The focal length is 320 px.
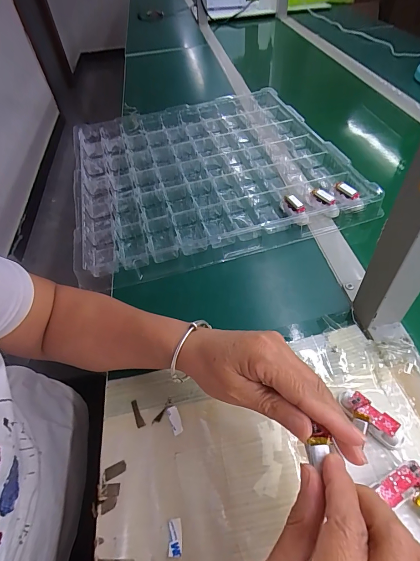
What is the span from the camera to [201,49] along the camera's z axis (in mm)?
1211

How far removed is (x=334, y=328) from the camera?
37.1cm

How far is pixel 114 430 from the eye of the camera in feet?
1.053

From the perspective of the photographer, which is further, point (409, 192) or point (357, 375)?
point (357, 375)

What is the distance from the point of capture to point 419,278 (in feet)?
0.993

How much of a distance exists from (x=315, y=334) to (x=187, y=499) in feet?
0.691

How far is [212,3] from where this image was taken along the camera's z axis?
1569 mm

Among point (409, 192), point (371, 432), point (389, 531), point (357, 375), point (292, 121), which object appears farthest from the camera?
point (292, 121)

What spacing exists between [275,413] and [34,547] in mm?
295

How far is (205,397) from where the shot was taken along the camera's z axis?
334 mm

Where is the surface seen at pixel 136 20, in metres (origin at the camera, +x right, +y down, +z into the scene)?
(-0.372, -1.319, 1.622)

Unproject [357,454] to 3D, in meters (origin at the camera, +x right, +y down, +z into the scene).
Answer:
(0.099, 0.116, 0.211)

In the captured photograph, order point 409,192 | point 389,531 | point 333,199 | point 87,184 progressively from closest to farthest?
point 389,531 → point 409,192 → point 333,199 → point 87,184

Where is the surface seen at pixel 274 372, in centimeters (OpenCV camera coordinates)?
(4.5, 6.4, 22.1)

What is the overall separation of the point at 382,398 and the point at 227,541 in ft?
0.628

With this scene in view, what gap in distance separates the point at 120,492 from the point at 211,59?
1292mm

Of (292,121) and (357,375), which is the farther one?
(292,121)

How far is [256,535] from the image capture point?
25.8 cm

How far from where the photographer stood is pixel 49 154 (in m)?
2.033

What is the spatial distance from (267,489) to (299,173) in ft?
1.657

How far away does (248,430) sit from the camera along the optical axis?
309 mm

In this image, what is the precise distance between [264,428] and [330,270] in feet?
0.749

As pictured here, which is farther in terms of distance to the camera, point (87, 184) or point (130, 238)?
point (87, 184)
